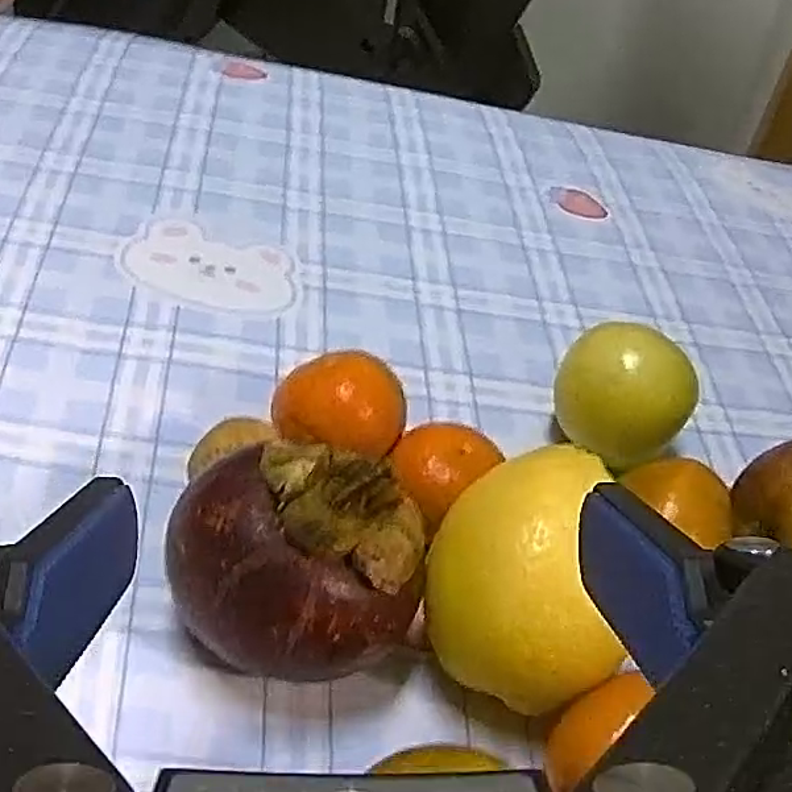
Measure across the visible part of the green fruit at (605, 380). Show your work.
True size: about 4.3 cm
Opposite edges: (564, 353), (680, 430)
Size in the image = sqrt((680 - 564)^2 + (430 - 353)^2) = 139 px
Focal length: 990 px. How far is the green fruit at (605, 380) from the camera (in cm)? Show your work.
Depth = focal length * true size / size in the image = 990 * 4.3 / 139 = 30.6 cm
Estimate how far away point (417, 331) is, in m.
0.343
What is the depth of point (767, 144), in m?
0.685
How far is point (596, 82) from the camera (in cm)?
129.6
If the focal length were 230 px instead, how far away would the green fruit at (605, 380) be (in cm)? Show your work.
Depth = focal length * true size / size in the image = 230 * 4.3 / 139 = 7.1 cm
